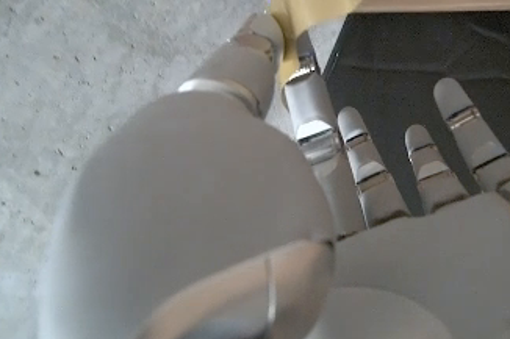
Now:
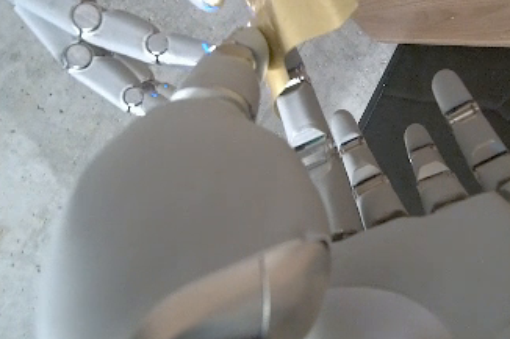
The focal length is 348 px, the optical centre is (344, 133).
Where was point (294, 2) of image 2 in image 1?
moved
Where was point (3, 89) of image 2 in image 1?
out of view
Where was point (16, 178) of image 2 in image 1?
out of view
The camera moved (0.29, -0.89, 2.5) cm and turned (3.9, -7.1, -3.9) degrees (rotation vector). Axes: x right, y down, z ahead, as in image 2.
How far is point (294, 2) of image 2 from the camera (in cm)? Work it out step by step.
Same point in image 1: it moved, so can't triangulate
Depth by eye ≈ 11.7 cm
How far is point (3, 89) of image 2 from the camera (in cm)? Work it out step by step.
Same point in image 1: out of view, so can't triangulate
Depth by eye ≈ 62.1 cm
